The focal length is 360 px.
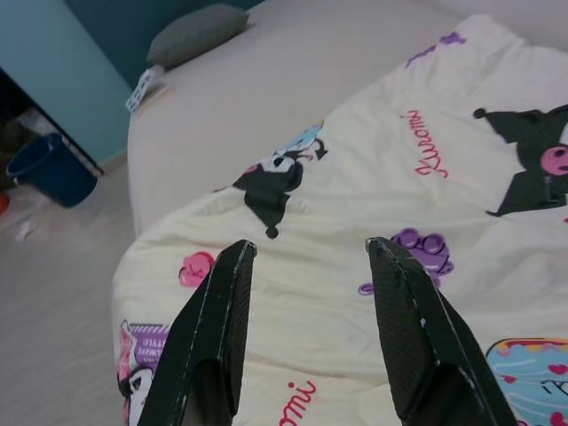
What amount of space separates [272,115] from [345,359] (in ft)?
1.88

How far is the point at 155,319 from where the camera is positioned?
516 millimetres

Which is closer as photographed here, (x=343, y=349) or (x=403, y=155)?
(x=343, y=349)

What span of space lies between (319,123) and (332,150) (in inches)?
3.16

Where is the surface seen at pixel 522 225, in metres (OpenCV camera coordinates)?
(0.272, 0.013, 0.423)

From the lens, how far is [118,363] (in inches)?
20.96

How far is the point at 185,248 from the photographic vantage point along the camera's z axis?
56.9cm

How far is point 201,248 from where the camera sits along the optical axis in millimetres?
559

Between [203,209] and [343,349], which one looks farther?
[203,209]

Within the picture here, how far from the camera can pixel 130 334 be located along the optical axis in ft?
1.74

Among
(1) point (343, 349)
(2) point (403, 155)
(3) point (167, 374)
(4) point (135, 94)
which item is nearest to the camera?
(3) point (167, 374)

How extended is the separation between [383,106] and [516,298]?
1.230 feet

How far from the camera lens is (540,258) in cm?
39.4

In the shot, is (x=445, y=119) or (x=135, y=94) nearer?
(x=445, y=119)

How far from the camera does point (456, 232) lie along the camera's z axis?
440mm

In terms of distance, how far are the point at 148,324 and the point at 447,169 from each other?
481 millimetres

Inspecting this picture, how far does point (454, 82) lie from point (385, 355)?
63.1 cm

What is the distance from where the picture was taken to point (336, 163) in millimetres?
580

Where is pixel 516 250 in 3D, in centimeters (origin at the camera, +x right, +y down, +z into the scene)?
(25.5, 4.0, 40.6)

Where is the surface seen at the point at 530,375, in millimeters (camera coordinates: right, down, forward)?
(219, 145, 331)

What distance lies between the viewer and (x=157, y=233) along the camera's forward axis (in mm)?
599

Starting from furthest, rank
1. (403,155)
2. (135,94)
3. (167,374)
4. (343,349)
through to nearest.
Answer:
(135,94) → (403,155) → (343,349) → (167,374)

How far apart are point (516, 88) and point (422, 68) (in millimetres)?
161
